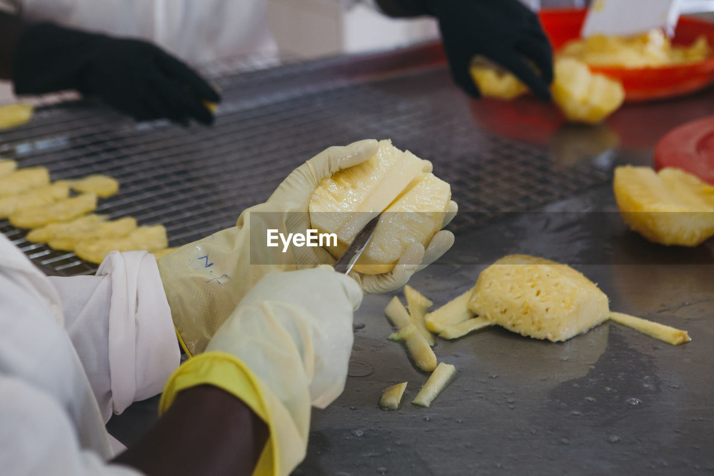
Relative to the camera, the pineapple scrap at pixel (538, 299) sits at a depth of 81.0 cm.
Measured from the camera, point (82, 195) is 104.5 cm away.
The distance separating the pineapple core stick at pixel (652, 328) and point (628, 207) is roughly 17.4 cm.
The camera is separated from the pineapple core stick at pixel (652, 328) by 81.5 cm.
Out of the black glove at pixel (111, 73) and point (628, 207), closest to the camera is point (628, 207).
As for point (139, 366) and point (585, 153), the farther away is point (585, 153).
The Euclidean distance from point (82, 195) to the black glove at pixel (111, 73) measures 19.2 cm.
